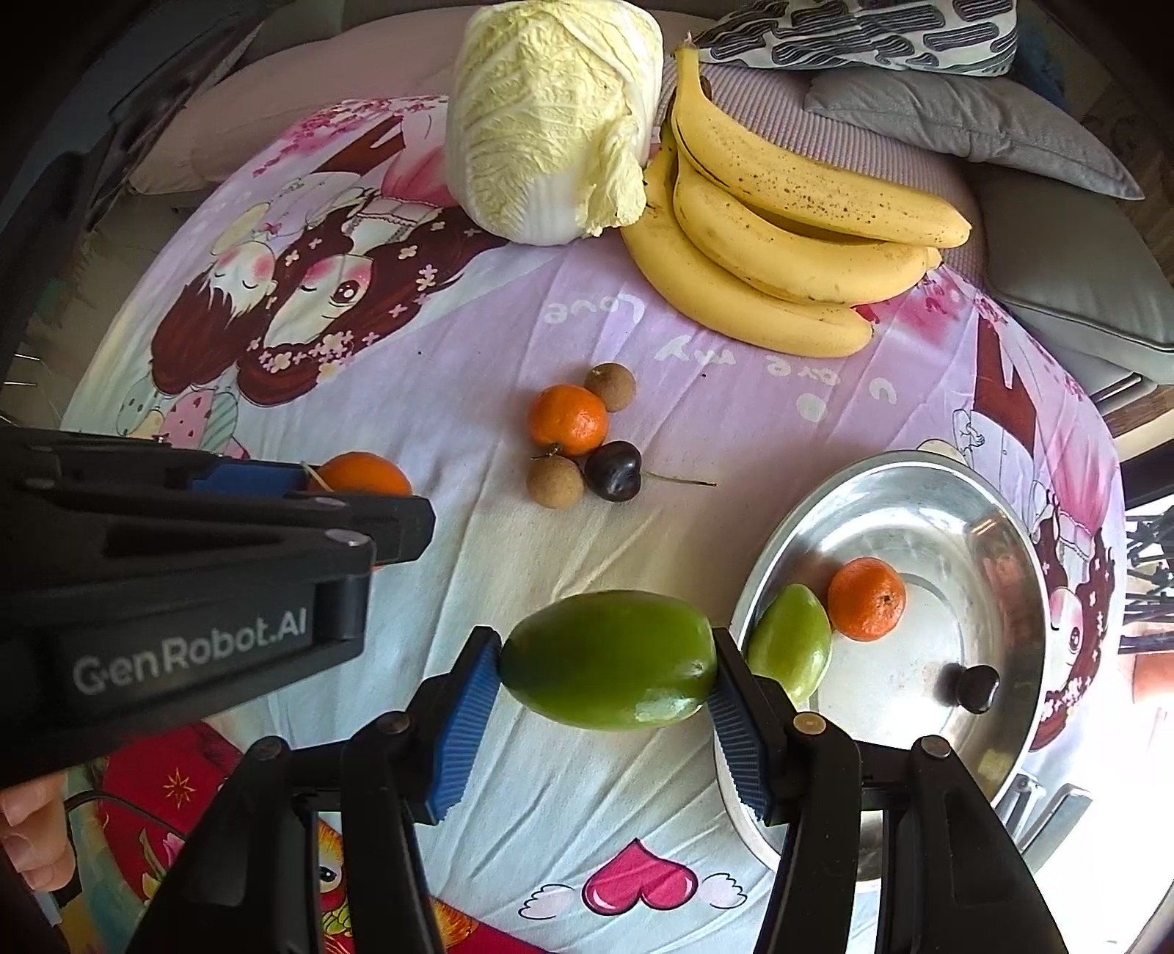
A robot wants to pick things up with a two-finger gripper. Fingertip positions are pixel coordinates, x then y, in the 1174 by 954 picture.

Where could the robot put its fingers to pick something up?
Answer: [[505, 463], [624, 423]]

